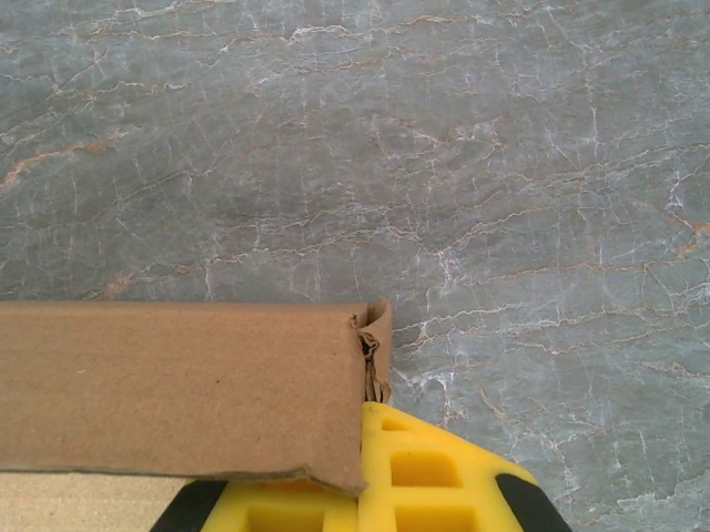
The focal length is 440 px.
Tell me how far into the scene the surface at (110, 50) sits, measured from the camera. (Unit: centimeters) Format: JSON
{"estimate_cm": 30.7}
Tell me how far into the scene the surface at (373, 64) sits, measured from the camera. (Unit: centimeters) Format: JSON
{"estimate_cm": 28.9}
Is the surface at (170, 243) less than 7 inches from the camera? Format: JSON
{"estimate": false}
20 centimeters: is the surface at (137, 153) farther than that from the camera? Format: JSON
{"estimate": true}
